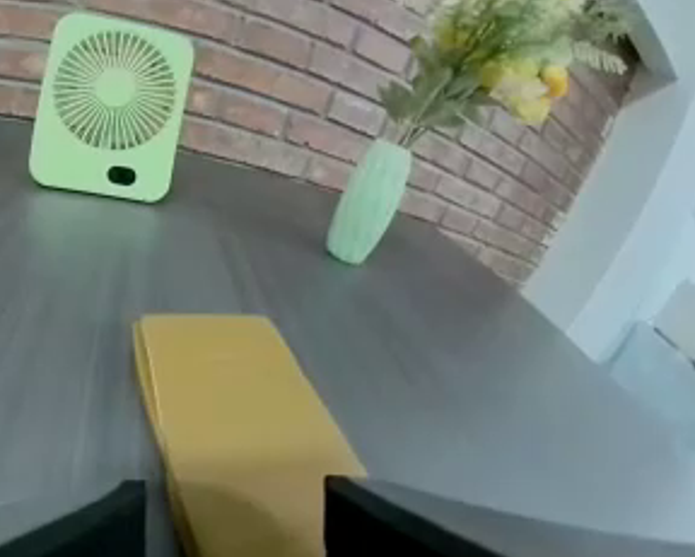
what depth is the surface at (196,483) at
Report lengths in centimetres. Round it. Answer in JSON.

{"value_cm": 10}

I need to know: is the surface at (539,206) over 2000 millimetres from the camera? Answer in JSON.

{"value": false}

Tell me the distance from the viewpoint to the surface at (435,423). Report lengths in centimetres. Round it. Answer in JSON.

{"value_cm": 22}

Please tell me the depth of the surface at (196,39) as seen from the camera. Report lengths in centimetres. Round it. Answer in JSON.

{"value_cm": 46}

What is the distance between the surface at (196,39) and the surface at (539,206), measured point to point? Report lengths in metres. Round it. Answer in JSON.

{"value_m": 0.93}

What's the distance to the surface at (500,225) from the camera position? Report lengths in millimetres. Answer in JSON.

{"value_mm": 966}

